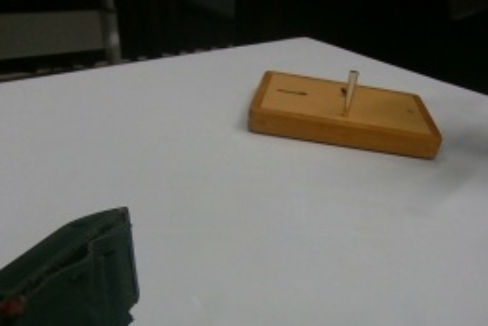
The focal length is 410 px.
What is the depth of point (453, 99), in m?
0.499
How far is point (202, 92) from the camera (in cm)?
40.2
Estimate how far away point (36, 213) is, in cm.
22.9
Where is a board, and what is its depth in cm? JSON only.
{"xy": [311, 118], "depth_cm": 34.2}
